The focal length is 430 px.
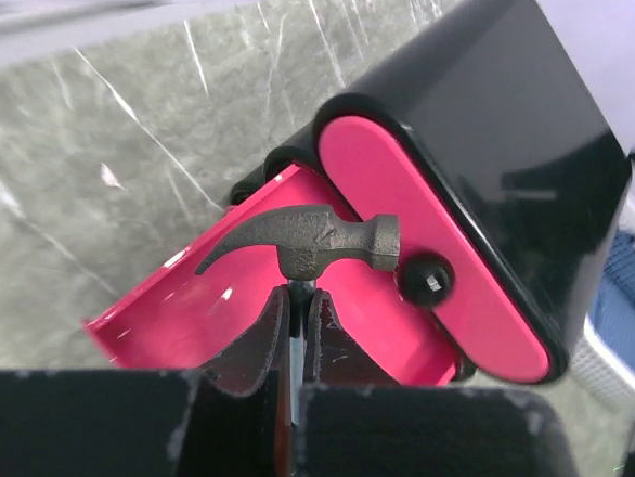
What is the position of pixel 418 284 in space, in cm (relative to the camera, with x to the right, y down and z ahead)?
(5.0, 2.3, 20.8)

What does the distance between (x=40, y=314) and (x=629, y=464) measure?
2.328ft

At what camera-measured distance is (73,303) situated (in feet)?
0.861

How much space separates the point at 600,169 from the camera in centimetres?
28.0

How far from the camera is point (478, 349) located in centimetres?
24.2

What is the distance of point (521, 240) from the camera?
0.690 feet

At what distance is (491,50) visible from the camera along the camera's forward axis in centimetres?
24.0

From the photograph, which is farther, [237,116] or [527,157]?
[237,116]

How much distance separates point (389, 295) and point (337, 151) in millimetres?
112

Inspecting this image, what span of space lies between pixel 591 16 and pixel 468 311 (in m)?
0.575

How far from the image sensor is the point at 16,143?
0.267 metres

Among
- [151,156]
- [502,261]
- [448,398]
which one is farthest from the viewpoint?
[151,156]

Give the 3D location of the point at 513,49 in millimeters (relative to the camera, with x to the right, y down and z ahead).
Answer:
(118, -114, 253)

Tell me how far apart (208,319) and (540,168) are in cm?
20.9

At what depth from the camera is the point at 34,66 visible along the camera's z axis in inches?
11.14

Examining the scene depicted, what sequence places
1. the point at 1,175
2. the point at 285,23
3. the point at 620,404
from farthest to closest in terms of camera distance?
1. the point at 620,404
2. the point at 285,23
3. the point at 1,175

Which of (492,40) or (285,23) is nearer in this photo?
(492,40)

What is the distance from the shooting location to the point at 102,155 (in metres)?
0.292

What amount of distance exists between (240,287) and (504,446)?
234mm

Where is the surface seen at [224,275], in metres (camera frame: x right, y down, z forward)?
(-0.055, 0.022, 0.251)

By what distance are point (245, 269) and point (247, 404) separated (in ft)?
0.708

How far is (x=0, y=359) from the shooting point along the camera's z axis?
237mm
